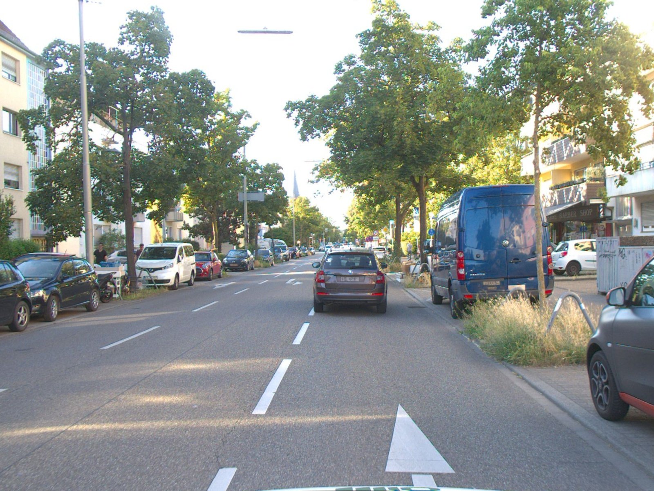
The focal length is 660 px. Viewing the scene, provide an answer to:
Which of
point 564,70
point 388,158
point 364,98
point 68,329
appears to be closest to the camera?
point 564,70

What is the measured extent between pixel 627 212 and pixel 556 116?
2628 cm

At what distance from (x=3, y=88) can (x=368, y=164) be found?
21748 millimetres

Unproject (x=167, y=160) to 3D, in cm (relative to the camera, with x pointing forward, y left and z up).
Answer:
(2237, 536, 271)

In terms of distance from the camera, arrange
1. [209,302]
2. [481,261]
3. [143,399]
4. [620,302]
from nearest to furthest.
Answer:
[620,302] < [143,399] < [481,261] < [209,302]

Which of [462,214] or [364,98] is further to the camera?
[364,98]

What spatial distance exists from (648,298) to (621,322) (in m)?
0.36

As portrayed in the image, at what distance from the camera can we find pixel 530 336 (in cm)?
872

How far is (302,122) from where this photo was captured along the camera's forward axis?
26.4 meters

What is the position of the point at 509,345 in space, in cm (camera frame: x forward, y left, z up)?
(892, -250, -130)

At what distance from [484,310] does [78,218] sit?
15.5 meters

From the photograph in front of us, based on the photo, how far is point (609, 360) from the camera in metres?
5.79

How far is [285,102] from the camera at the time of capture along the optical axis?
26.6m

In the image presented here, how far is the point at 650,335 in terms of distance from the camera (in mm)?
4865

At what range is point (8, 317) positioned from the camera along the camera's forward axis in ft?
44.0

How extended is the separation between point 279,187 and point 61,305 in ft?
130

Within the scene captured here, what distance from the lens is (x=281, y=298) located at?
1945cm

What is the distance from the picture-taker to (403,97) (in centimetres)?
2320

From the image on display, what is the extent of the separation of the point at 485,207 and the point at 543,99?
3059mm

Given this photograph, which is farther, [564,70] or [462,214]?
[462,214]

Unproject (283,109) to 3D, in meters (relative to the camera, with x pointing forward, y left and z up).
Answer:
(26.78, 1.74, 5.27)

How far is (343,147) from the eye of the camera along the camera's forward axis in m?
26.0

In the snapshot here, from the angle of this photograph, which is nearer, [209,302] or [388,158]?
[209,302]
